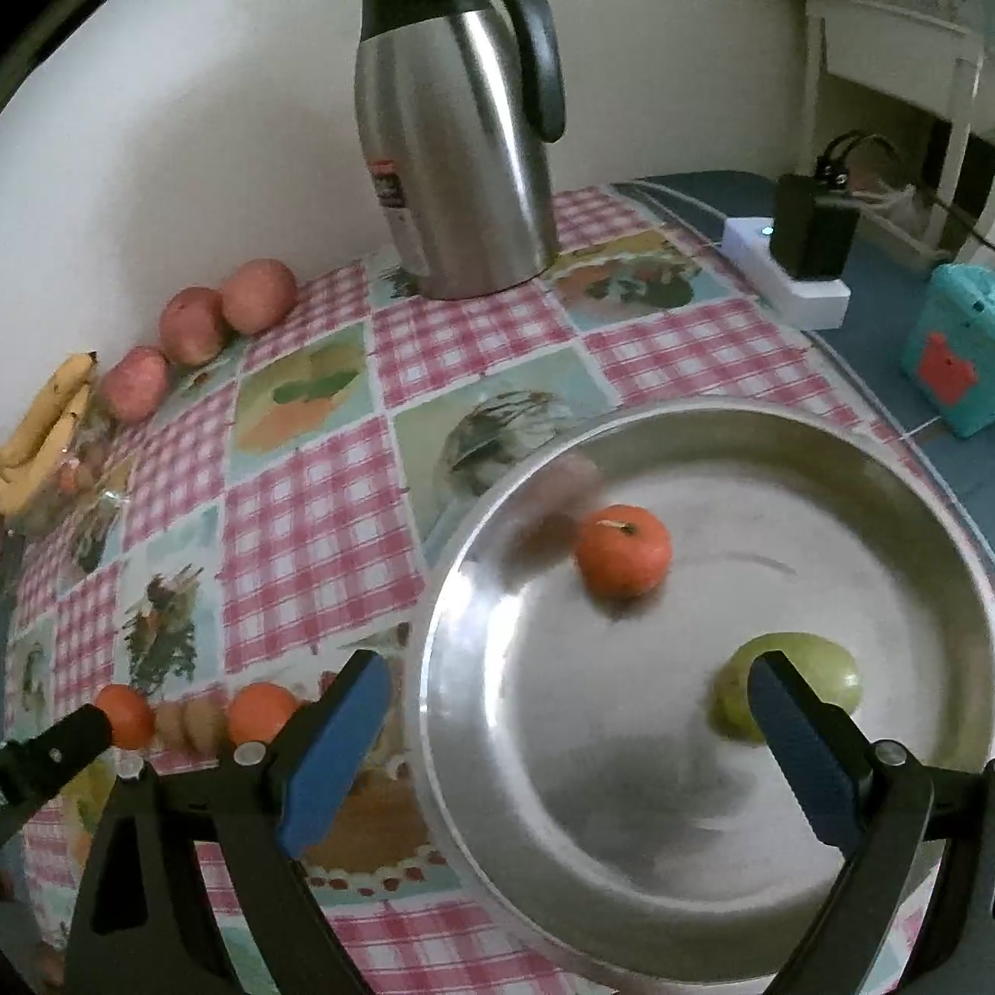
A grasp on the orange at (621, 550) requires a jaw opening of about 3.6 centimeters.
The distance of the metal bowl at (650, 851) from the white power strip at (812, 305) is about 30.5 centimeters.
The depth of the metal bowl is 13.8 centimeters.
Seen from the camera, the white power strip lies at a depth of 24.4 centimeters.
